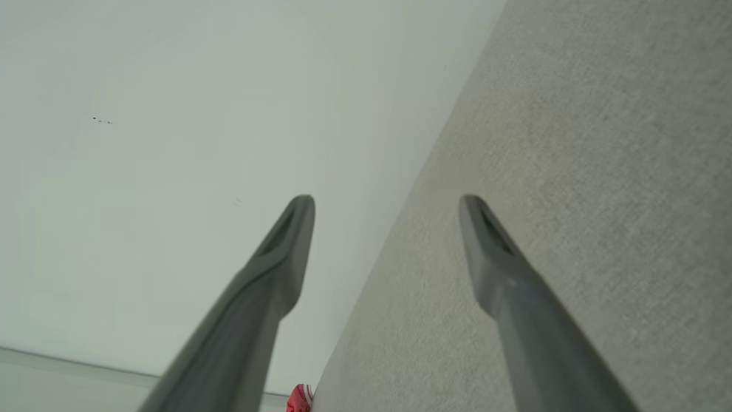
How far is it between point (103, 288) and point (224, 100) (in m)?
0.582

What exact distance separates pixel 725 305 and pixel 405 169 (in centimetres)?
57.7

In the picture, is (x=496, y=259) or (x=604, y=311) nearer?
(x=496, y=259)

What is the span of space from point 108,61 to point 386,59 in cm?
45.7

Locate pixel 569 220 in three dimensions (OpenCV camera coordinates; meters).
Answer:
(0.113, 0.008, 0.194)

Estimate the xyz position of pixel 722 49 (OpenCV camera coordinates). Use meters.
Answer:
(0.151, -0.066, 0.136)

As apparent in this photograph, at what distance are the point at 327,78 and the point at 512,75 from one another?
0.365 meters

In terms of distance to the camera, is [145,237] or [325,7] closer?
[325,7]

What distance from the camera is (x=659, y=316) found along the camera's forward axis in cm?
13.9

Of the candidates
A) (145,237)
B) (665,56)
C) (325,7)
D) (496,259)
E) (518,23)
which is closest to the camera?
(496,259)

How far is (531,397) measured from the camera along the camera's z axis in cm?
6.4

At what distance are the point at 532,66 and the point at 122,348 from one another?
1169mm

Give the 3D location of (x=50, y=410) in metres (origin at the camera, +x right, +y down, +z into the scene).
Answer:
(-0.818, 0.529, 0.952)

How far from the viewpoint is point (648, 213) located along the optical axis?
0.152 meters

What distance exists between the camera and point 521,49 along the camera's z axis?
0.299 metres

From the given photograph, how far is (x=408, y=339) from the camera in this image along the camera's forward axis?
1.131 feet

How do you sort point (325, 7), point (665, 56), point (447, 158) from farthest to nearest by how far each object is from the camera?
point (325, 7) > point (447, 158) > point (665, 56)

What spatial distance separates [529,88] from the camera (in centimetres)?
26.7

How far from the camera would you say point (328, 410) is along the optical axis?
0.556 metres

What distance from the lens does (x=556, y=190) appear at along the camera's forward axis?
209 mm

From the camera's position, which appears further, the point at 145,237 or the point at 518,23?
the point at 145,237

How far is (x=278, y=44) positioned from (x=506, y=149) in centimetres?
44.1

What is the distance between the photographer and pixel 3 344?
990 mm
